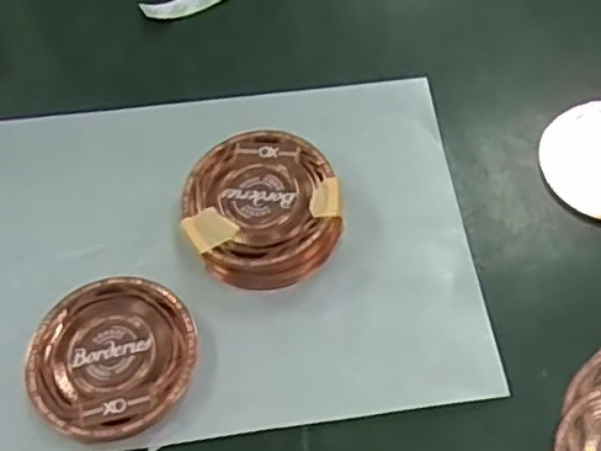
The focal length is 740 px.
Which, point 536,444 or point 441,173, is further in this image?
point 441,173

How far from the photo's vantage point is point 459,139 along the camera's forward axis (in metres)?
0.322

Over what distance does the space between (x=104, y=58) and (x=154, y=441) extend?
0.613ft

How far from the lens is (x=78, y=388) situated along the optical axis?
26.4cm

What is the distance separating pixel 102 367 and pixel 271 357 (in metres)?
0.060

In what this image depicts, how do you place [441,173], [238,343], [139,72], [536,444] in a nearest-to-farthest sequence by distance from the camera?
[536,444], [238,343], [441,173], [139,72]

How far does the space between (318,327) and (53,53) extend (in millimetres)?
195

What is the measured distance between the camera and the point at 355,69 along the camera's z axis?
0.348 m

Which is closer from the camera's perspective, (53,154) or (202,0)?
(53,154)

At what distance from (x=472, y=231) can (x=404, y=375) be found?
6.9cm

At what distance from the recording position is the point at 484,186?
30.9cm

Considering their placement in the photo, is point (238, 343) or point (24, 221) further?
point (24, 221)

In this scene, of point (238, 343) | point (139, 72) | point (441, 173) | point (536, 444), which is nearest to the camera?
point (536, 444)

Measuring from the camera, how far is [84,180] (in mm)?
324

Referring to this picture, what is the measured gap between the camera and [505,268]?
0.943 ft

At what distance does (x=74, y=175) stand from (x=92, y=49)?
73mm

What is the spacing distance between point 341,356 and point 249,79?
0.474 ft

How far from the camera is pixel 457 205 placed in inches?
12.00

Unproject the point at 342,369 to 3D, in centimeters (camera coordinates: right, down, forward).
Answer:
(1.6, 5.2, 27.0)

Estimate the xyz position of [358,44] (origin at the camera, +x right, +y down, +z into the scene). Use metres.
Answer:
(0.028, -0.087, 0.356)

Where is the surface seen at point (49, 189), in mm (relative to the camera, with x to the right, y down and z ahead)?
(-108, -16, 322)

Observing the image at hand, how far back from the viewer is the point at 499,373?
0.264 metres

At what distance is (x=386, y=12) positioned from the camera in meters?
0.363
